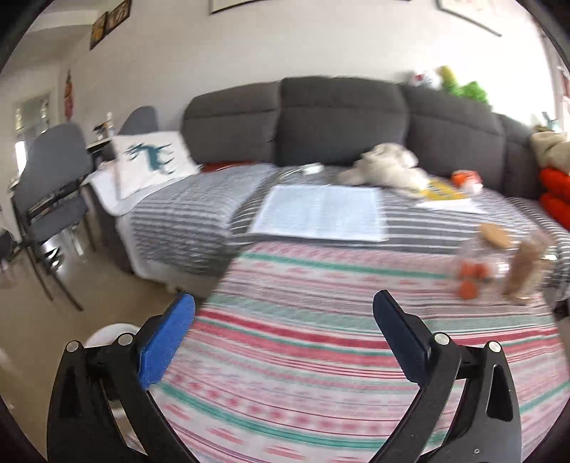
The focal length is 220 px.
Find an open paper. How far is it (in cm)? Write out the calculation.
Position in the image: (320, 213)
Endpoints: (260, 208), (384, 215)
Size in pixels = sqrt((384 - 260)^2 + (215 - 208)^2) = 124 px
Real size ≈ 29.3 cm
Depth = focal length * real size / size in pixels = 220 * 29.3 / 124 = 52.0 cm
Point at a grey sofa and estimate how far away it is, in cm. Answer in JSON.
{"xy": [338, 118], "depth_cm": 80.5}
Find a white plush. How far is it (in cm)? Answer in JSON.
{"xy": [385, 167], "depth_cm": 56.9}
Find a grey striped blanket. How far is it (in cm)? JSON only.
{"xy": [185, 217], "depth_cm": 56.6}
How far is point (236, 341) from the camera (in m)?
0.281
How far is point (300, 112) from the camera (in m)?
0.855
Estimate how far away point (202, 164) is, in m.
0.966
